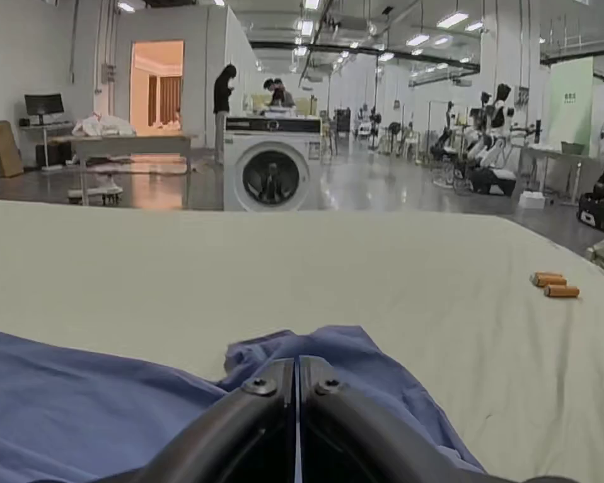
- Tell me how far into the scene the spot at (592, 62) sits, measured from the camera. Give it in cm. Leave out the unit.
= 342
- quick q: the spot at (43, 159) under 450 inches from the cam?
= yes
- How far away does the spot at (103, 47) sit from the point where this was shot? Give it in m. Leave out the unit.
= 5.51
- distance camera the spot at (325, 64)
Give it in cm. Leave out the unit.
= 774
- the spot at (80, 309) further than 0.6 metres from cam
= no
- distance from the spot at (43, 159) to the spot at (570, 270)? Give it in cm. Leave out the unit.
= 667
